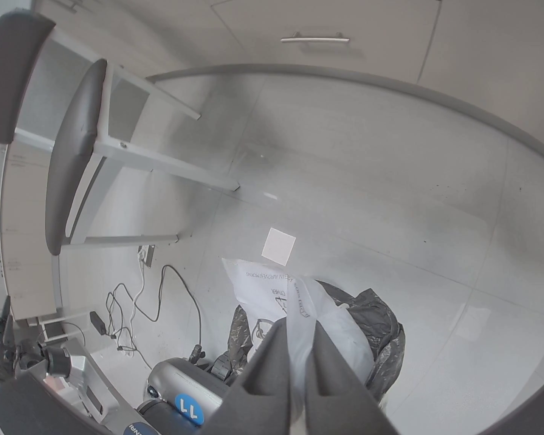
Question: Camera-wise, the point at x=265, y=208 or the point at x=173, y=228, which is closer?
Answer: the point at x=265, y=208

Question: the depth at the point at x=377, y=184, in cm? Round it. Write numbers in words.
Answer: forty-five centimetres

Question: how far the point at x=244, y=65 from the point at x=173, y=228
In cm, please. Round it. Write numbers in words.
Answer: sixty-seven centimetres

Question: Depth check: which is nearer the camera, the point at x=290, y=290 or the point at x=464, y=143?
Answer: the point at x=290, y=290

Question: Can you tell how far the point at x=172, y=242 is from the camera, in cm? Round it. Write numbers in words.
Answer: seventy-four centimetres

